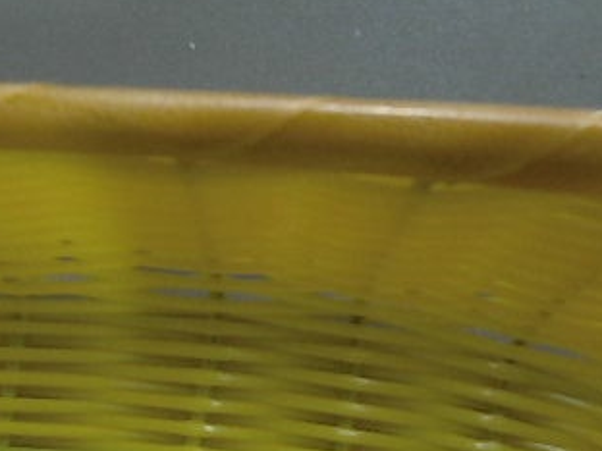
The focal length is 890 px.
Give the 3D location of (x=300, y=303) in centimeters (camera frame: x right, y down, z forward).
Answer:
(0.0, 1.7, 18.7)

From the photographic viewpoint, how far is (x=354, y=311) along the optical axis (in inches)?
7.36

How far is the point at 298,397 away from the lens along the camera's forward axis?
0.620ft

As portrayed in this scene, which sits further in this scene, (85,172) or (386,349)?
(386,349)

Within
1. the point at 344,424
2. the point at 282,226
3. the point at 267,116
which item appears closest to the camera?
the point at 267,116

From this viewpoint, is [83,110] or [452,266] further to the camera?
[452,266]

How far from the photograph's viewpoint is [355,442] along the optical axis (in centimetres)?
18.8

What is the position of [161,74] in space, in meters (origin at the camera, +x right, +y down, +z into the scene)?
(-0.033, -0.035, 0.210)

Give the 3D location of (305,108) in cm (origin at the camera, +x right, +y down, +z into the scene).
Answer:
(0.1, -1.8, 13.7)

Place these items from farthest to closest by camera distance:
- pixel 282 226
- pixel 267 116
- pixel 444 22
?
pixel 444 22 > pixel 282 226 > pixel 267 116

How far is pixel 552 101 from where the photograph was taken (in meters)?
0.205

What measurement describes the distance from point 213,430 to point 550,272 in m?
0.077

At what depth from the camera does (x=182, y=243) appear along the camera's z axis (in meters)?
0.171

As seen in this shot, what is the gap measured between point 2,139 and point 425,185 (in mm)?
67

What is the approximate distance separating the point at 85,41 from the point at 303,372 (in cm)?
9.3

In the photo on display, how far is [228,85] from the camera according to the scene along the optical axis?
8.22 inches

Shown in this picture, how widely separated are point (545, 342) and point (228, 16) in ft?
0.336

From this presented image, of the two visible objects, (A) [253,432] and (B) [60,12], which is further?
(B) [60,12]

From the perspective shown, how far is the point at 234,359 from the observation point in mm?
190

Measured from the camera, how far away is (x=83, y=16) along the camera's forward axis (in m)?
0.213

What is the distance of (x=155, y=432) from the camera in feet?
0.620

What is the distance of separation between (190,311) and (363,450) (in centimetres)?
4.8

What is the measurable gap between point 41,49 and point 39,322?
66 millimetres
